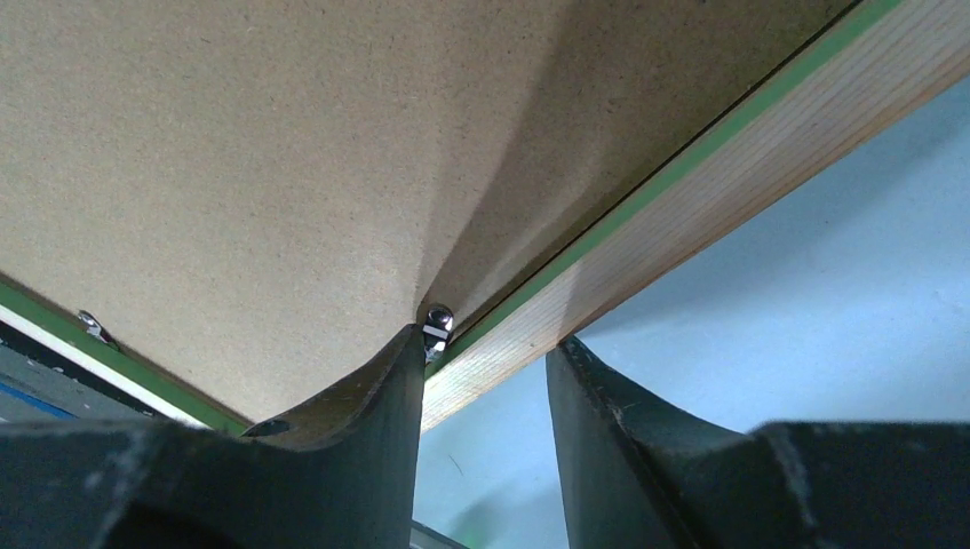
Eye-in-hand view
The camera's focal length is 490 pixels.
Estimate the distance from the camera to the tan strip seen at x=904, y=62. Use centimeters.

7.8 centimetres

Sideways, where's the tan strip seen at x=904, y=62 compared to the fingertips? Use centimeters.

right 6.7 centimetres

